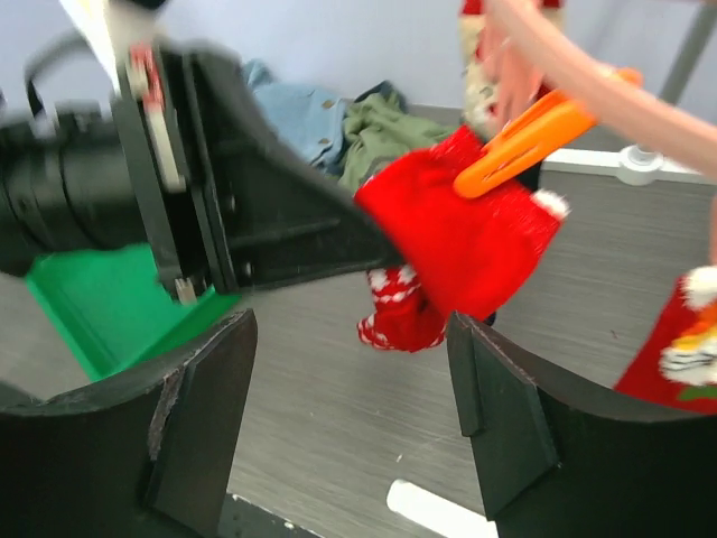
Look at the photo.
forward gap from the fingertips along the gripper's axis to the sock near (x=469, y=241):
0.05 metres
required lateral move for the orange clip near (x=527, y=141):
right
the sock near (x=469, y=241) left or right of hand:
right
